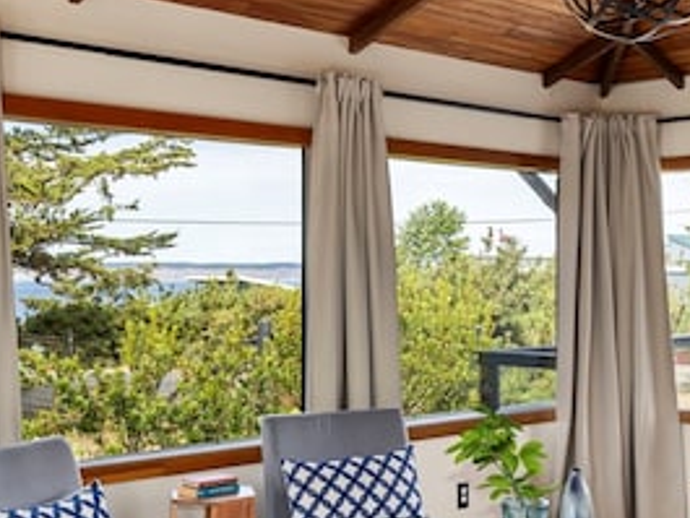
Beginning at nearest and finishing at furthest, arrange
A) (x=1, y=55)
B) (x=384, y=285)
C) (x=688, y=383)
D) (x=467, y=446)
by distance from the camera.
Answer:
1. (x=467, y=446)
2. (x=1, y=55)
3. (x=384, y=285)
4. (x=688, y=383)

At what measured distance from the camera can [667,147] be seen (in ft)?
19.2

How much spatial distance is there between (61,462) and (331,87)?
77.6 inches

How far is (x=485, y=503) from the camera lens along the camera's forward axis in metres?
5.54

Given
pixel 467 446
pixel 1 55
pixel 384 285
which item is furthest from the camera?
pixel 384 285

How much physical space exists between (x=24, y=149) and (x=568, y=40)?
2.67 meters

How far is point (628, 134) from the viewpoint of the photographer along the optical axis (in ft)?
18.9

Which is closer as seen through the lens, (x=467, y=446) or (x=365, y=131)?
(x=467, y=446)

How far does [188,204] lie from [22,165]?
2.39ft

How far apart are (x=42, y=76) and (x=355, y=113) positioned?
135 centimetres

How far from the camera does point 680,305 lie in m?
5.96

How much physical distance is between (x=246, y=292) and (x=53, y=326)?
869 millimetres

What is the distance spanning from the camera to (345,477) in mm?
4356

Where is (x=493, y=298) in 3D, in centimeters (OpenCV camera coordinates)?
(79, 21, 591)

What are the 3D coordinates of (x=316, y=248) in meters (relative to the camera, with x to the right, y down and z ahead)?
(-0.12, -0.04, 4.86)

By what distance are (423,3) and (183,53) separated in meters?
1.02

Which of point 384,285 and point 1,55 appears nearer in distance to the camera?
point 1,55

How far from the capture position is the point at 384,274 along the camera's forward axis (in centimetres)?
499

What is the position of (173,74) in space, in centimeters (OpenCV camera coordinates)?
(-68, -74, 459)

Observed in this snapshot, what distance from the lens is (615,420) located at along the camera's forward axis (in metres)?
5.68

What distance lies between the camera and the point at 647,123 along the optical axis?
5783mm

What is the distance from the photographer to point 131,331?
4.68m

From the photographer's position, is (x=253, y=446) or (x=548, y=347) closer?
(x=253, y=446)
